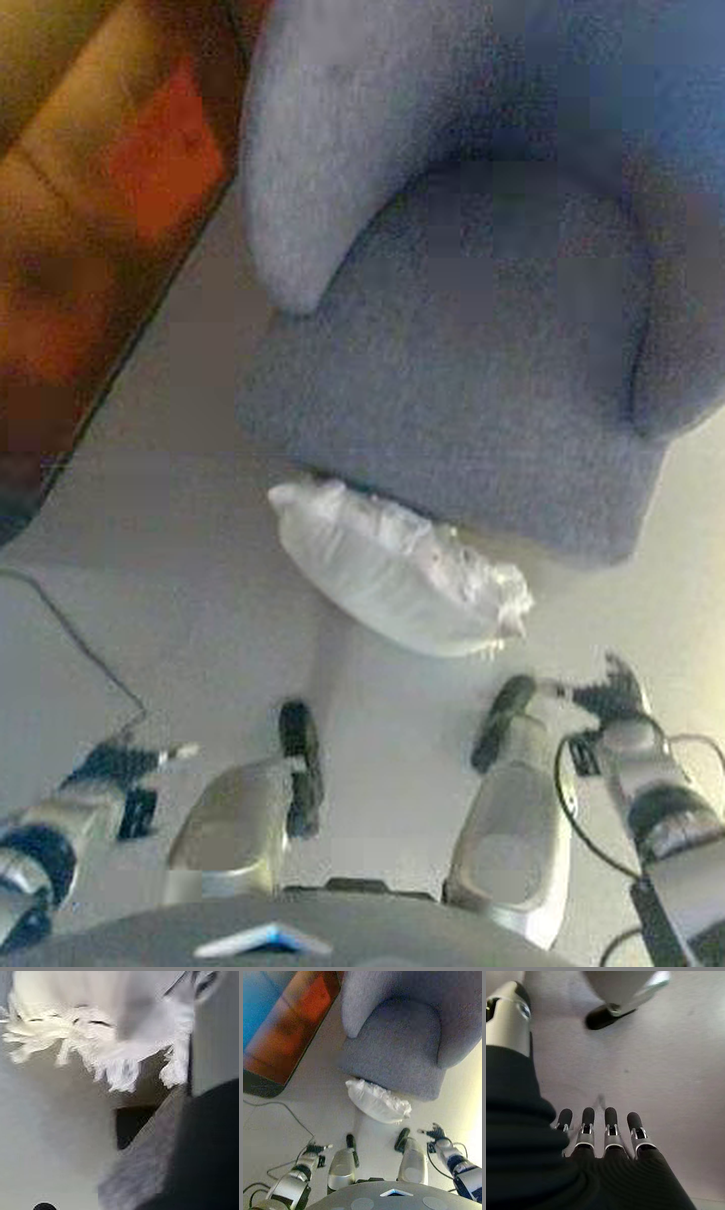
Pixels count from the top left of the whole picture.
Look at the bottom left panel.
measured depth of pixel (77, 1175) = 63.9 cm.
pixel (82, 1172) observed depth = 64.1 cm.
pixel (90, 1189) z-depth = 65.2 cm.
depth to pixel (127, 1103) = 63.9 cm.
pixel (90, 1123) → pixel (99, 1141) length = 3.7 cm.
